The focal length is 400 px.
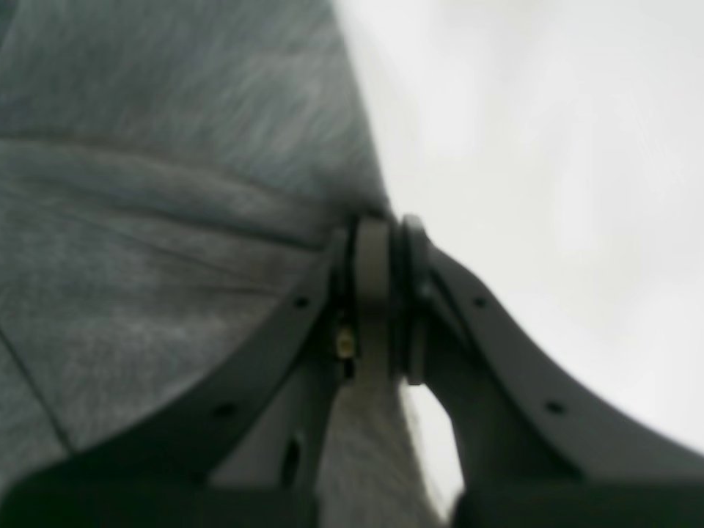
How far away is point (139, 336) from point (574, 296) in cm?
16.6

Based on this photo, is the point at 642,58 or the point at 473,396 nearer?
the point at 473,396

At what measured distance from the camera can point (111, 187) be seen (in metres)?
0.137

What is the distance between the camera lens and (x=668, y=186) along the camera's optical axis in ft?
0.536

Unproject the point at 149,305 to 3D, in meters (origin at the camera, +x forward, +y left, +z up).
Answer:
(0.137, 0.065, -0.013)

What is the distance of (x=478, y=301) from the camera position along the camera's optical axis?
82mm

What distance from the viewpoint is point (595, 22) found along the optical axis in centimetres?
17.1

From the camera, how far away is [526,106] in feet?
0.555

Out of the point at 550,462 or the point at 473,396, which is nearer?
the point at 550,462

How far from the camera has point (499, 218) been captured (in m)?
0.169

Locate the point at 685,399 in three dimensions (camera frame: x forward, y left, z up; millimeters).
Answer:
(158, -143, -58)

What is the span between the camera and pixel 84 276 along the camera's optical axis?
138mm

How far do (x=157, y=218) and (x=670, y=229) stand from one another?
0.204 meters

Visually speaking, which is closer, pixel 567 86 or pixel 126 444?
pixel 126 444

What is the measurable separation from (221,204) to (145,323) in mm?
45

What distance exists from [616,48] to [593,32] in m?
0.012

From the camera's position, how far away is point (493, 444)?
0.214 ft

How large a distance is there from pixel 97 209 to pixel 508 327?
133mm

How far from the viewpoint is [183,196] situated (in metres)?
0.135

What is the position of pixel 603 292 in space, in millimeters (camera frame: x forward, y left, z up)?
(163, -109, -13)

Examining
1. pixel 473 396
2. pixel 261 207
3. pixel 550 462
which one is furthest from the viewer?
pixel 261 207

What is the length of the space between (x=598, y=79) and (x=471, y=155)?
65mm

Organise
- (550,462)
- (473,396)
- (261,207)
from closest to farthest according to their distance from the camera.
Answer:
(550,462) < (473,396) < (261,207)
